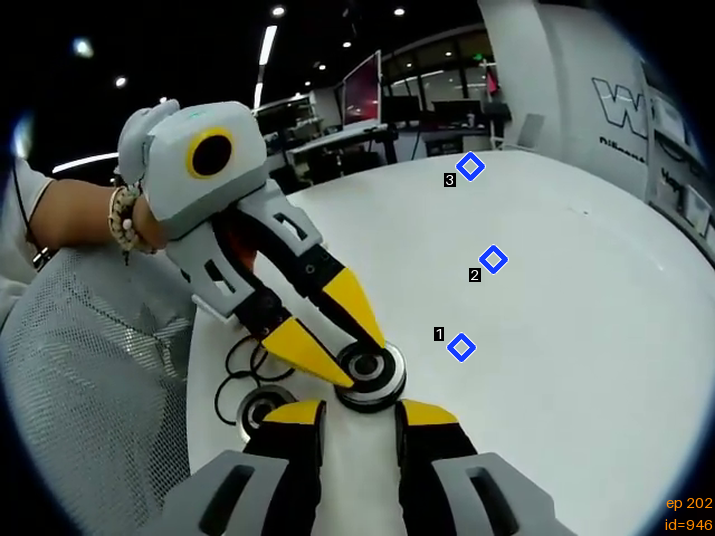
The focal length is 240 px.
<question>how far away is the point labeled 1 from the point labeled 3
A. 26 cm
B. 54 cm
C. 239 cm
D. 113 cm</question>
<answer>B</answer>
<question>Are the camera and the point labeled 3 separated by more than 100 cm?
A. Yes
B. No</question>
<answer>B</answer>
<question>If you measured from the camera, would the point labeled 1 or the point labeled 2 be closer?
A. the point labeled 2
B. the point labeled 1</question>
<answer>B</answer>
